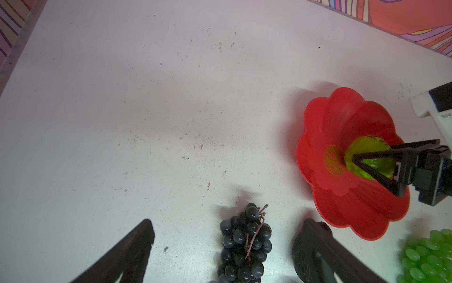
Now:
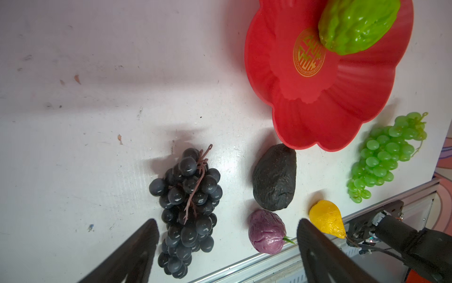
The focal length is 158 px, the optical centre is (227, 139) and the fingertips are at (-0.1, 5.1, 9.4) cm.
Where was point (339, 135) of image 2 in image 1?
[369, 226]
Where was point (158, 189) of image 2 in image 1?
[226, 227]
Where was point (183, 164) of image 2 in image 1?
[250, 210]
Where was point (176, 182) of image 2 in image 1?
[239, 226]
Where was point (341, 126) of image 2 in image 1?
[371, 220]
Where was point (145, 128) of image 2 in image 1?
[224, 183]
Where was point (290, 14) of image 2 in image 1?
[320, 135]
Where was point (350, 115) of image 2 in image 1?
[377, 212]
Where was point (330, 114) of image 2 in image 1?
[358, 207]
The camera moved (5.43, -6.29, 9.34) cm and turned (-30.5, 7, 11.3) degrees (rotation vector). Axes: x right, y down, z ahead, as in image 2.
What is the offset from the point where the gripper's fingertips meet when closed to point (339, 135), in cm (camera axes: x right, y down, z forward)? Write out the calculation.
Same point in image 1: (369, 226)
Lens distortion: small, but non-square pixels can throw off triangulation
Depth by eye ~ 23.4 cm
Right of the camera = (x - centre x) * depth / focal length = (339 - 227) * 23.4 / 158 = 16.6 cm
Down from the camera = (y - centre y) * depth / focal length = (135 - 139) * 23.4 / 158 = -0.6 cm
Offset = (right, down, depth) - fingertips = (16.6, -0.6, 23.4) - (-0.1, 5.1, 9.4) = (16.7, -5.7, 14.0) cm
Would closing now pinch that exact spot? no
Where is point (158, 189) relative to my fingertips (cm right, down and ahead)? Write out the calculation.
Same point in image 1: (226, 227)
Lens distortion: small
Corrected for the turn = (226, 227) rotated by (30.5, -7, -11.3) degrees = (215, 136)
Shift in x = 215 - 158 = 57 px
Pixels from centre = 215 - 227 = -12 px
Depth = (focal length * move right - pixels from centre * move ahead) / shift = (158 * 5.43 - (-12) * 9.34) / 57 = (857.94 - (-112.08)) / 57 = 970.02 / 57 = 17.0 cm
Right of the camera ~ -7.5 cm
Down from the camera ~ 5.0 cm
Offset = (right, down, depth) - fingertips = (-7.5, 5.0, 17.0) - (-0.1, 5.1, 9.4) = (-7.4, -0.1, 7.6) cm
Would closing now pinch that exact spot? no
